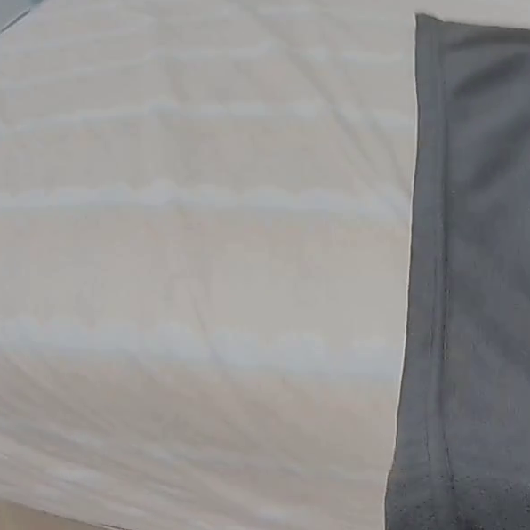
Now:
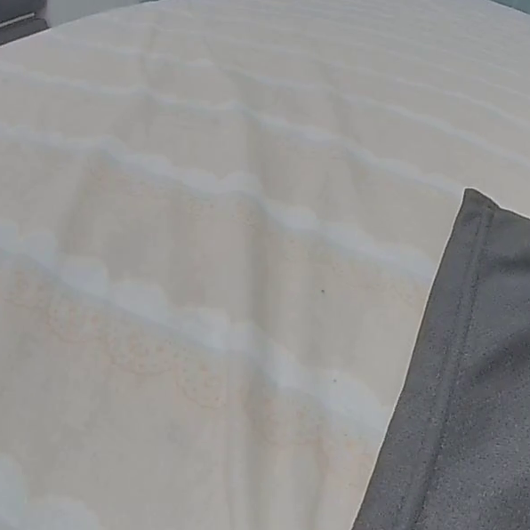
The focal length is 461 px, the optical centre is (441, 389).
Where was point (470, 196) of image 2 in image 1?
[420, 17]
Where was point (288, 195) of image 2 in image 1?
[306, 44]
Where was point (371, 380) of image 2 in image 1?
[401, 110]
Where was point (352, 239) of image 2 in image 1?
[358, 56]
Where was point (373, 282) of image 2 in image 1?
[382, 72]
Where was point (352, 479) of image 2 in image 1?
[410, 146]
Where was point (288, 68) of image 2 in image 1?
out of view
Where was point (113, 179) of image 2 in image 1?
[182, 66]
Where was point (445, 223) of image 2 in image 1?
[411, 37]
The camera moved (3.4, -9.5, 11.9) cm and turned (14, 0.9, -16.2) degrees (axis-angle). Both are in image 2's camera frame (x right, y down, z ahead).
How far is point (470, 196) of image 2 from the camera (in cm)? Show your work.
In image 1: (420, 17)
Lens distortion: too large to triangulate
Depth ≈ 23.3 cm
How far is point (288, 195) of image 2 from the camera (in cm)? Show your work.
In image 1: (306, 44)
Lens distortion: too large to triangulate
Depth ≈ 19.9 cm
